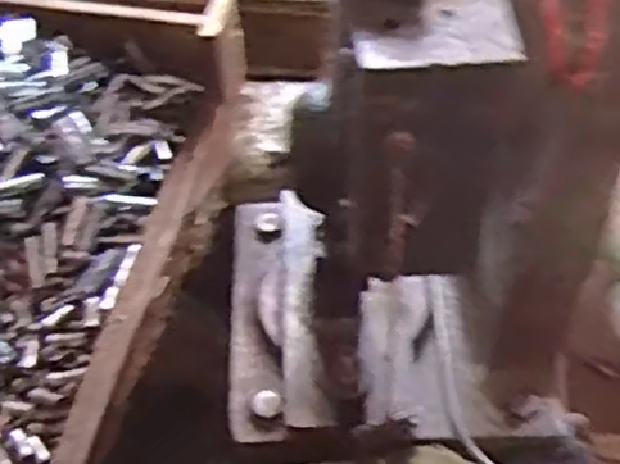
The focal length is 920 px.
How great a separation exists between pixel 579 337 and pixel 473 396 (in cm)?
52.9

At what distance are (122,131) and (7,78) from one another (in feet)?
0.311

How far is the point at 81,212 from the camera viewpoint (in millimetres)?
654

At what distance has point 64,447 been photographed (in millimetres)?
560

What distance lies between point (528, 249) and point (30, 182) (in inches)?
13.73

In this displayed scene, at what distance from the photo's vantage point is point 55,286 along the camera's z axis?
0.643m

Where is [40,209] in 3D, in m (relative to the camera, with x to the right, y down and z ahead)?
(-0.194, -0.017, 0.646)

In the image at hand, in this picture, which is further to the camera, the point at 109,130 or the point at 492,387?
the point at 109,130

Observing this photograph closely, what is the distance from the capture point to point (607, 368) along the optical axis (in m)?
1.131

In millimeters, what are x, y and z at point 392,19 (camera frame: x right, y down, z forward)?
(34, -91, 390)

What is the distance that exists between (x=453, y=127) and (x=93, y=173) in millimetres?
352

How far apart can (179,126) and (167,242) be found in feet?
0.434

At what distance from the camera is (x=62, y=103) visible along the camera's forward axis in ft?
2.237

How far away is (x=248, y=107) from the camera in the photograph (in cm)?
77.7

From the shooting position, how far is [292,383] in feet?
2.008

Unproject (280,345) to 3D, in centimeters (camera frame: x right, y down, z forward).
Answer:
(-2.2, 8.0, 65.6)

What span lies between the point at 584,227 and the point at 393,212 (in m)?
0.150

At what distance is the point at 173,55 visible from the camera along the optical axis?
720mm

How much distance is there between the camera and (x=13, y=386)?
2.010 feet
